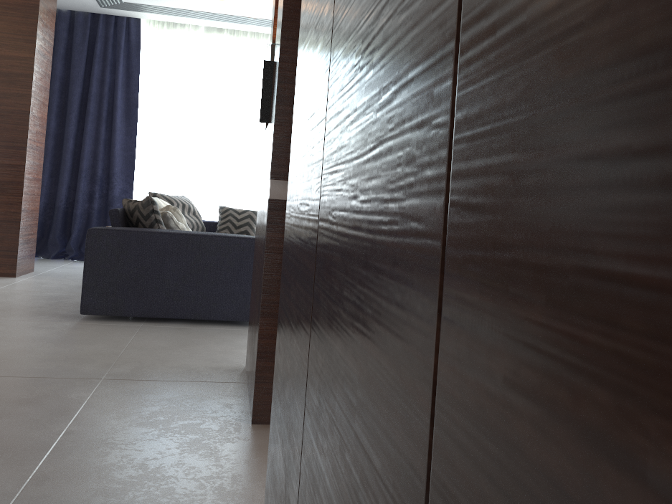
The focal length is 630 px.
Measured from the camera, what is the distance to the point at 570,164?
0.73 feet

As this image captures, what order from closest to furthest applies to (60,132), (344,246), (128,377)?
(344,246)
(128,377)
(60,132)

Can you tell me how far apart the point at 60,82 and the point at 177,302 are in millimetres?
4006

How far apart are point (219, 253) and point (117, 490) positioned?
210cm

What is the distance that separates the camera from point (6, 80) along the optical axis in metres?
4.79

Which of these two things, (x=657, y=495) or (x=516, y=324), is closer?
(x=657, y=495)

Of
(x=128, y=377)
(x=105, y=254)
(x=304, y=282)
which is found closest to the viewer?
(x=304, y=282)

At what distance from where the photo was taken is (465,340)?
0.31m

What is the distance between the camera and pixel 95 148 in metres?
6.48

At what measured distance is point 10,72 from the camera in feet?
15.7

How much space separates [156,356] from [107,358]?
0.66ft

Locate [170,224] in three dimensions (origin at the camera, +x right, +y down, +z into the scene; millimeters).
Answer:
(-999, -166, 3825)

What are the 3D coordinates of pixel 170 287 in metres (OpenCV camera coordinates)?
(-0.91, 0.19, 3.50)

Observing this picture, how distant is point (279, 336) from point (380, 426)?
84cm

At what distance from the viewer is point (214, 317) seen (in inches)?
140

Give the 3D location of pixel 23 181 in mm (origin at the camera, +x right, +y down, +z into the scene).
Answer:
(-2413, -543, 4869)

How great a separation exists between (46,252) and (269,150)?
5.13m

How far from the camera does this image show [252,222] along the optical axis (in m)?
6.11

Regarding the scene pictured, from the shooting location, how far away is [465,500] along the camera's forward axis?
0.30 meters

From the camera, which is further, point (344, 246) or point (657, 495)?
point (344, 246)

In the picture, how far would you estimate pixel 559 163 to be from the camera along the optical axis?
230 mm

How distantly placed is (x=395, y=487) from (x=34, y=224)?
17.9 ft

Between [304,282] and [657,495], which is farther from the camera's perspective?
[304,282]
